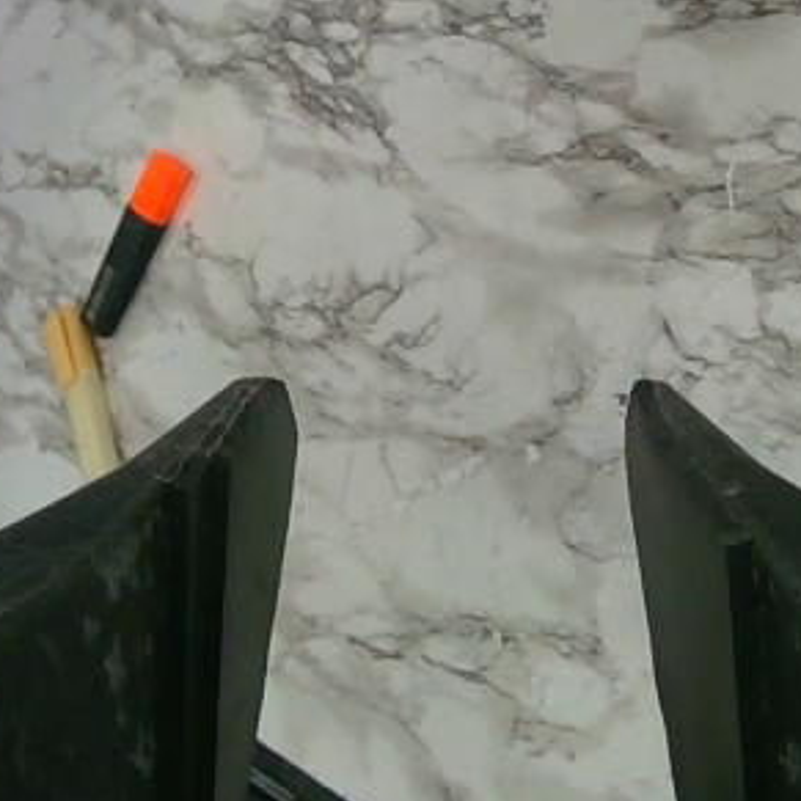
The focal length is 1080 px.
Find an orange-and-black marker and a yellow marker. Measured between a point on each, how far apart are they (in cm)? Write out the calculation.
Orange-and-black marker: at (166, 177), depth ≈ 57.0 cm
Yellow marker: at (67, 334), depth ≈ 59.4 cm
Offset in the image plane ≈ 10.5 cm
Depth offset = 59.4 − 57.0 = 2.4 cm
Distance = √(offset in the image plane² + depth offset²) = √(10.5² + 2.4²) = 10.8 cm
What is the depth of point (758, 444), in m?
0.40
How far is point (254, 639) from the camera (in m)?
0.12
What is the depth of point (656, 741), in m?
0.41
